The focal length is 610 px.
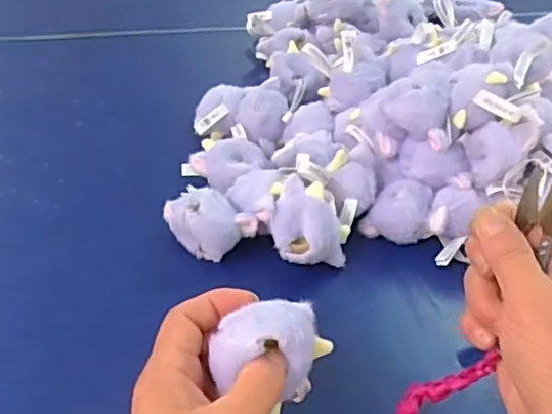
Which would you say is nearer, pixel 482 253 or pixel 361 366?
pixel 482 253

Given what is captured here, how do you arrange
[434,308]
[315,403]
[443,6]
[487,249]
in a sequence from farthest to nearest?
[443,6] → [434,308] → [315,403] → [487,249]

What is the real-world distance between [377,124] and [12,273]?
12.32 inches

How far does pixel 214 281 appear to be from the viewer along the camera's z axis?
1.509ft

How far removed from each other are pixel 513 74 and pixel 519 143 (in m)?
0.059

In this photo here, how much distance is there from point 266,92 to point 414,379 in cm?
29.7

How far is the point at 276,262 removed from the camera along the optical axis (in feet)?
1.548

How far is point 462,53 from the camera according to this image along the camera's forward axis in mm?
558

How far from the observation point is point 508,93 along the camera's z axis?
48.9 cm

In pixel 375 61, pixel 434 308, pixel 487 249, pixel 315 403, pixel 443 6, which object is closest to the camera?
pixel 487 249

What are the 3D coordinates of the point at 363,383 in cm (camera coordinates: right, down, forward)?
(5.8, 11.7, 40.3)

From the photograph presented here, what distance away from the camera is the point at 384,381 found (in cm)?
40.6

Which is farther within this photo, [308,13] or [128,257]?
[308,13]

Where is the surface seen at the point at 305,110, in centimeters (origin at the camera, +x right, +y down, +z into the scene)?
(2.7, -9.0, 56.1)

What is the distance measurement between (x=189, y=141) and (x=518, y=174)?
0.291 meters

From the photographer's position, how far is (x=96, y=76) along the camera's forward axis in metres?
0.661

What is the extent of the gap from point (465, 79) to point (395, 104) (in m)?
0.059

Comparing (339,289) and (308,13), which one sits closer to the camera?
(339,289)

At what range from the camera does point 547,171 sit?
470 mm

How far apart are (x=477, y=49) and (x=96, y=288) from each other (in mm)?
390

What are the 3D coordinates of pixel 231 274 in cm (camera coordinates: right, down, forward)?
(-3.4, 5.2, 46.5)

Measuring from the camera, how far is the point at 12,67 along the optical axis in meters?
0.687

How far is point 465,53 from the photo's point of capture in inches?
21.88
